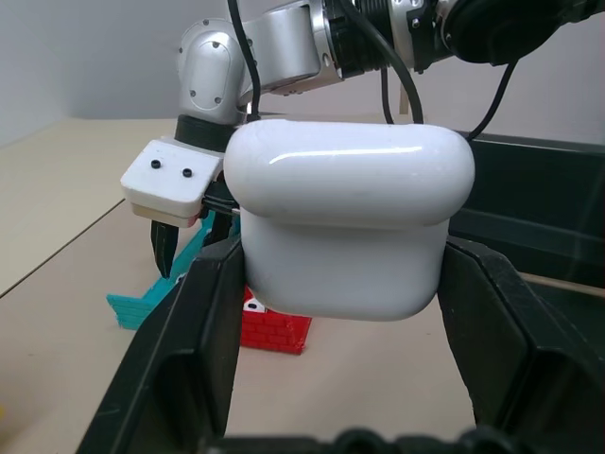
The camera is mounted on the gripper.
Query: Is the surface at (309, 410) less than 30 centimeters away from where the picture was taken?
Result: Yes
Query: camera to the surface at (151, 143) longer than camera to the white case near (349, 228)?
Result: Yes
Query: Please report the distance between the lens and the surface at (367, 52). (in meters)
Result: Looking through the camera, the surface at (367, 52) is about 0.260 meters away.
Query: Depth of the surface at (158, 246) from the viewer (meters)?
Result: The z-distance from the camera to the surface at (158, 246) is 0.289 meters.
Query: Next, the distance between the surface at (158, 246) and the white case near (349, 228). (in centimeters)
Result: The distance of the surface at (158, 246) from the white case near (349, 228) is about 24.0 centimeters.
